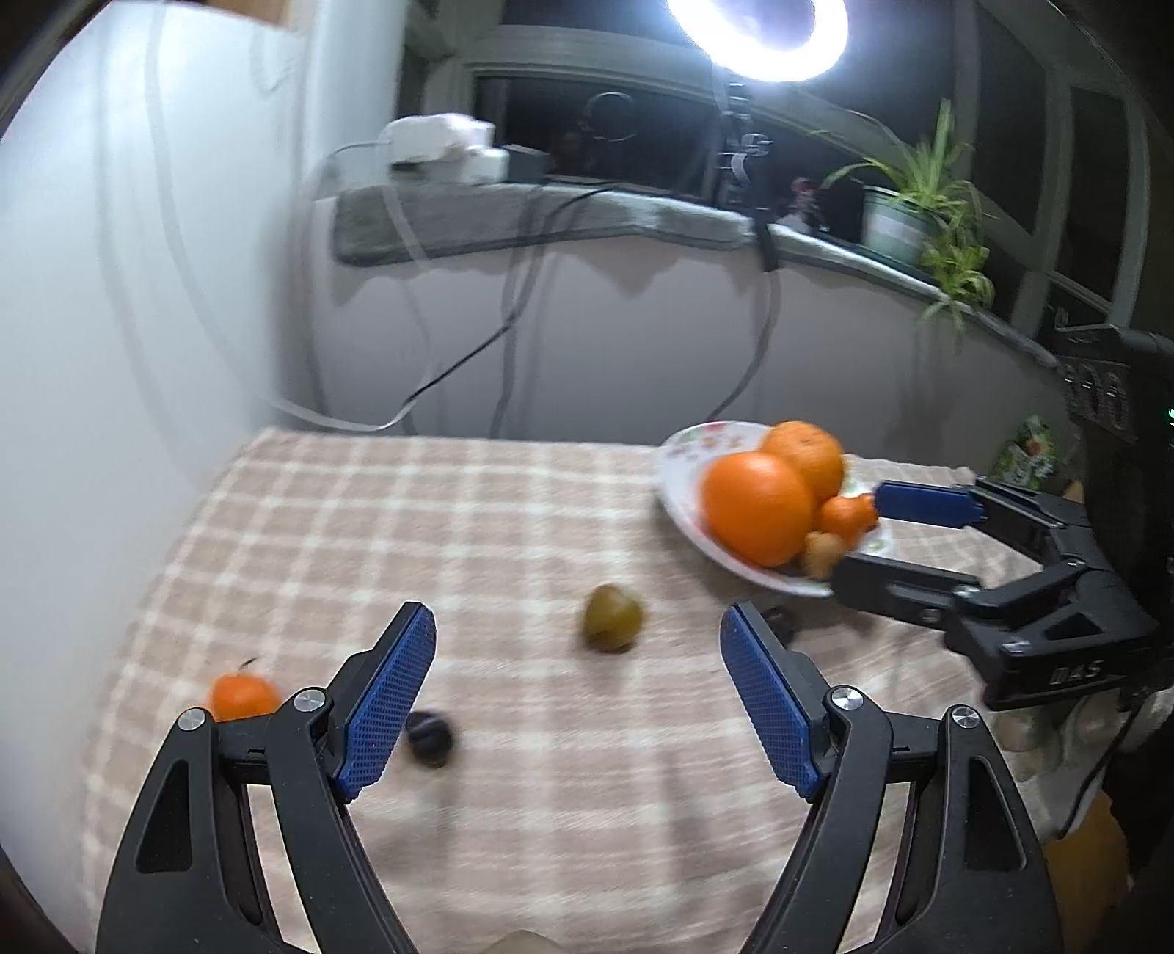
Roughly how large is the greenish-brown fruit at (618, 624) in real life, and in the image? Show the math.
Physical size ≈ 2.9 cm
Opposite edges: (585, 608), (637, 633)
Size in the image = √((637 − 585)² + (633 − 608)²) = 58 px
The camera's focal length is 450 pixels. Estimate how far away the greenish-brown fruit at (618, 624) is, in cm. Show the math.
Distance from the camera = focal length × physical size ÷ size in the image = 450 × 2.9 ÷ 58 = 22.5 cm
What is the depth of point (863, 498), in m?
0.275
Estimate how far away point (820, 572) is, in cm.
23.2
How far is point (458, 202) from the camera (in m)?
0.360
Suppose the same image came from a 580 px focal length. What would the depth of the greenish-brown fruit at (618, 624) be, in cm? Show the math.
Distance from the camera = focal length × physical size ÷ size in the image = 580 × 2.9 ÷ 58 = 29.0 cm
